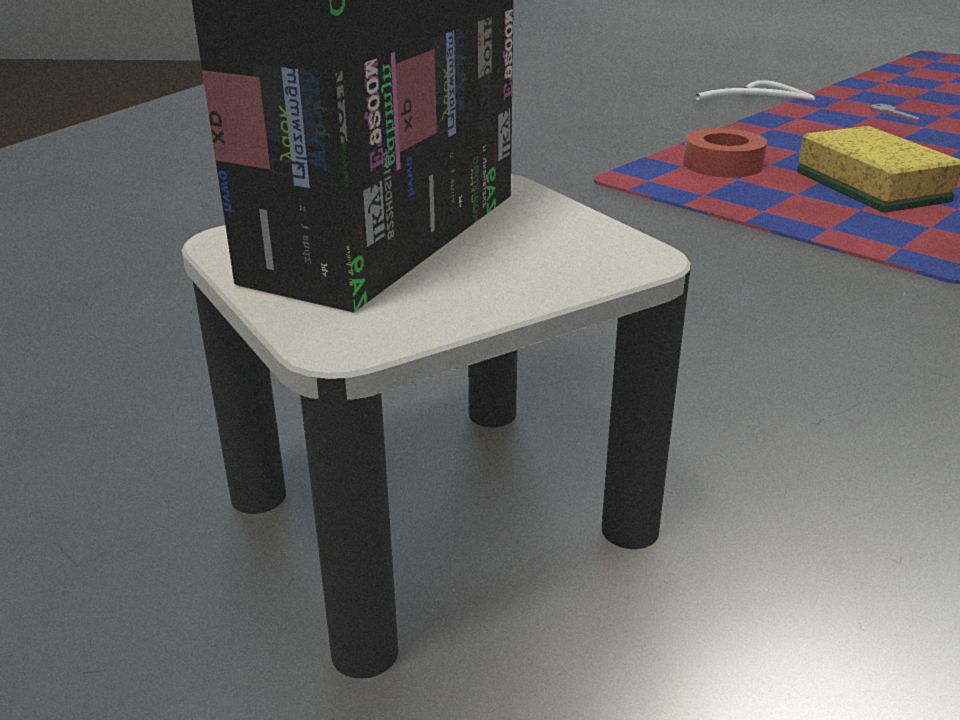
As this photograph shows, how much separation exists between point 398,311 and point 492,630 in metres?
0.107

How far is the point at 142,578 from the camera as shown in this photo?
305 mm

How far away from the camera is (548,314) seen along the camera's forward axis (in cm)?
24.5

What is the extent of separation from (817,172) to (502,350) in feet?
1.568

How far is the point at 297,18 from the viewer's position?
21.2 cm

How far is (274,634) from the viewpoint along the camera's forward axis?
28.3cm

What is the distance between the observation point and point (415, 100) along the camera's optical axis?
0.817 feet

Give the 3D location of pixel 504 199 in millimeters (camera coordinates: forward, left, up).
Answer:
(318, -8, 55)

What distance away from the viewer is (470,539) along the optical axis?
1.052 feet

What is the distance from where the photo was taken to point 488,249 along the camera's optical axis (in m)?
0.283

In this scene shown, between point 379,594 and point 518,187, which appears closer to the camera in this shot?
point 379,594

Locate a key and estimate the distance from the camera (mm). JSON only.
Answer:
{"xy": [892, 111], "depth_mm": 792}

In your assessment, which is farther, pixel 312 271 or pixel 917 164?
pixel 917 164

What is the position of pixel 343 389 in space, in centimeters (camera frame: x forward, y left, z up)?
(22.0, 3.3, -0.7)

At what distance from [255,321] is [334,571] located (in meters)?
0.070

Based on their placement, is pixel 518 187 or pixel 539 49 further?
pixel 539 49

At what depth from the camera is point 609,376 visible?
41.7 centimetres

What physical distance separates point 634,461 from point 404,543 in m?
0.085
